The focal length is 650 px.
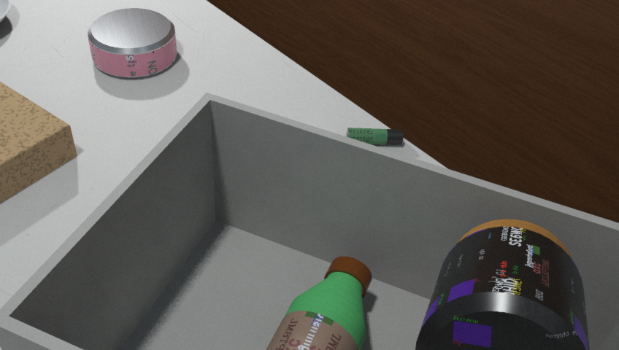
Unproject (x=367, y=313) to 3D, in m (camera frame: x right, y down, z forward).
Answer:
(0.041, 0.097, 0.453)

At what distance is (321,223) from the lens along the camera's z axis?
18.12 inches

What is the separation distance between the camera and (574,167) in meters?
0.842

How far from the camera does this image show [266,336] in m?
0.434

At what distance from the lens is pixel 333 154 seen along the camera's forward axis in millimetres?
414

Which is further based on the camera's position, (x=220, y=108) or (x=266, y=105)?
(x=266, y=105)

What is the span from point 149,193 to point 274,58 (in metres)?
0.330

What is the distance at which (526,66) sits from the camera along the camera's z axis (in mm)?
833

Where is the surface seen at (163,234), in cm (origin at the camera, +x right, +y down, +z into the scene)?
(-9.6, 3.9, 42.5)

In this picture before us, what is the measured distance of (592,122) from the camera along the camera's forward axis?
0.795 metres

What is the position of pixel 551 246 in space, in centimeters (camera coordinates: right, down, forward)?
(12.5, 3.7, 33.5)

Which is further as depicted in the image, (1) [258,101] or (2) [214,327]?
(1) [258,101]

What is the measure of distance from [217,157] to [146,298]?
0.356 feet

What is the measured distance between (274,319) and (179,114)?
0.245m

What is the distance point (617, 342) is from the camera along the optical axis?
1.295 ft

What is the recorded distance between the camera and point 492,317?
280mm

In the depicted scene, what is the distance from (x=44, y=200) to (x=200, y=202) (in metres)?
0.140

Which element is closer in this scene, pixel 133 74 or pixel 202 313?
pixel 202 313

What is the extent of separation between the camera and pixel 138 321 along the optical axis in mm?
432

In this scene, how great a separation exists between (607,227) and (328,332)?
17.0 centimetres

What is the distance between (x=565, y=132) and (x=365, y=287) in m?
0.511
